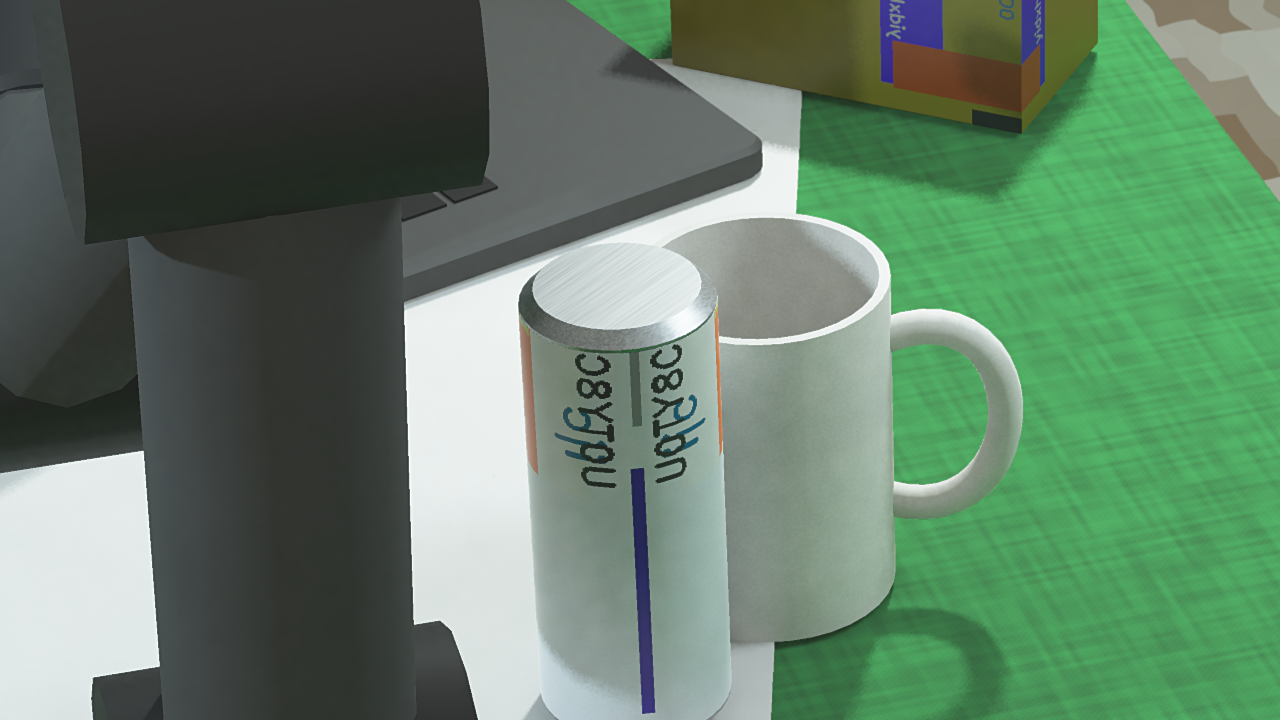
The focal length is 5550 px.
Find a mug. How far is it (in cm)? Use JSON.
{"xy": [824, 418], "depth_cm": 153.1}
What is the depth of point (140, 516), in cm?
163.3
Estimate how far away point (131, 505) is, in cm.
163.9
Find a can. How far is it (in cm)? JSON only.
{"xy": [626, 484], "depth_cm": 147.5}
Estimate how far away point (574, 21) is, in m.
1.86
